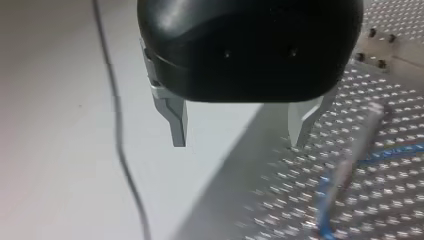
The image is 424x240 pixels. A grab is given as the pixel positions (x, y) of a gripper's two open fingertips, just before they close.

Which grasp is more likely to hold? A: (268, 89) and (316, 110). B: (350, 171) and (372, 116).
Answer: B

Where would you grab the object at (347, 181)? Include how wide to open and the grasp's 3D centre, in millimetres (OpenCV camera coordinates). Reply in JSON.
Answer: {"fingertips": [[331, 158], [392, 132]], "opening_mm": 50, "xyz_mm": [94, 10, 195]}

